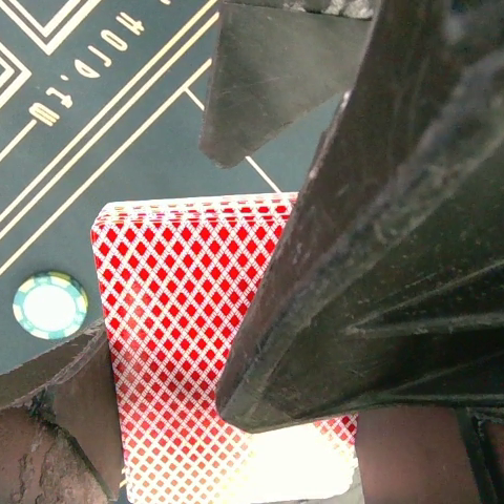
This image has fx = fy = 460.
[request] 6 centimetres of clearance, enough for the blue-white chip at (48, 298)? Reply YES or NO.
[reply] YES
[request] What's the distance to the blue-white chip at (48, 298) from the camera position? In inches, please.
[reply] ~10 inches
